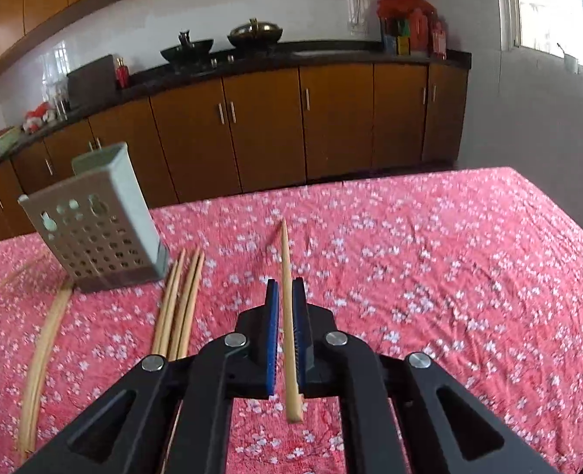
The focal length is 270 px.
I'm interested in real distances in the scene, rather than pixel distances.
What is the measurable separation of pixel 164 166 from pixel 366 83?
1.195 m

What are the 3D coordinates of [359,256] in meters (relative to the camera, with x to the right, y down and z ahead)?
(0.075, 0.022, 0.288)

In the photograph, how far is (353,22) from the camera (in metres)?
1.441

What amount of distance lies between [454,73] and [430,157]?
0.624 meters

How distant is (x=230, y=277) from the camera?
27.6 centimetres

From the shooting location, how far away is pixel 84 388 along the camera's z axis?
165mm

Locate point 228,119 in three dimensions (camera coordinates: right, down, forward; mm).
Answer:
(-316, -590, 1238)

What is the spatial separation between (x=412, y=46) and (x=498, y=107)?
0.700m

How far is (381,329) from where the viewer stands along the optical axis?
8.45 inches

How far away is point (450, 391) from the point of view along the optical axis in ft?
0.182

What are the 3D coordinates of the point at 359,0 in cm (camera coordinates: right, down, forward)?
(51.0, -169.5, 132.8)

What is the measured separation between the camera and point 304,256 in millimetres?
294

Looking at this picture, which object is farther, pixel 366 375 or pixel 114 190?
pixel 114 190

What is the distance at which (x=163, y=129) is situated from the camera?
3.887 ft

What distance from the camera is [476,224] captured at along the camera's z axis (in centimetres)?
31.0

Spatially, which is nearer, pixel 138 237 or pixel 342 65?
pixel 138 237

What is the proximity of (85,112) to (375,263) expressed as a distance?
1.546 metres

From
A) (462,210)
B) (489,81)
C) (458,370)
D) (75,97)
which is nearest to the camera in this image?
(458,370)

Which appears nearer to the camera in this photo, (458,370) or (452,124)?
(458,370)

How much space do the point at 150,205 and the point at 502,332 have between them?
1.652 m

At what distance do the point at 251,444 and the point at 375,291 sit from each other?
17.6 centimetres

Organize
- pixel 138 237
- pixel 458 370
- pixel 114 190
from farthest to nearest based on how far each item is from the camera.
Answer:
pixel 138 237 > pixel 114 190 > pixel 458 370

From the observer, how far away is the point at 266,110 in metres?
1.248
